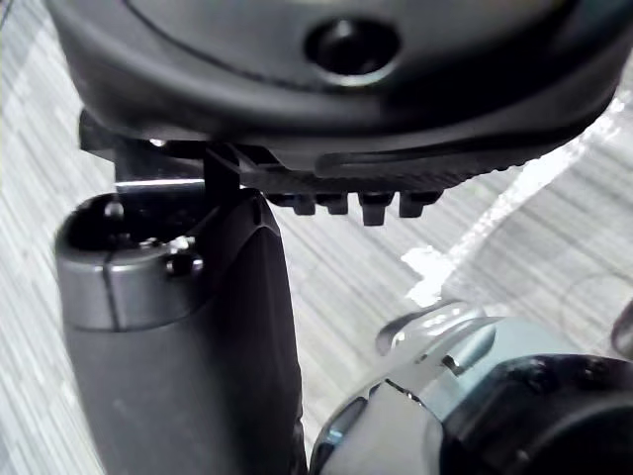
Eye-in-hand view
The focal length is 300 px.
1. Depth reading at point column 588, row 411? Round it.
3 inches
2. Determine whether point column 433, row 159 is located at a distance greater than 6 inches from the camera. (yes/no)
No
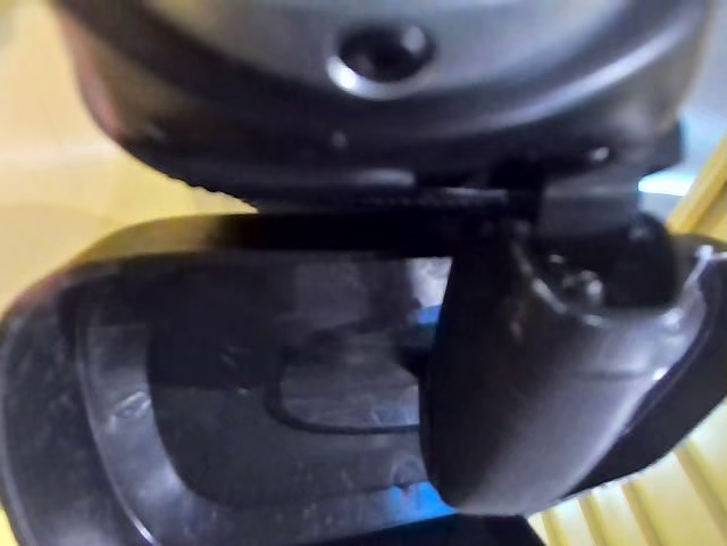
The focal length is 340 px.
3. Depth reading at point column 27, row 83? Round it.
4 inches
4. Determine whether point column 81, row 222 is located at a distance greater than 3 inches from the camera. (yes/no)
Yes
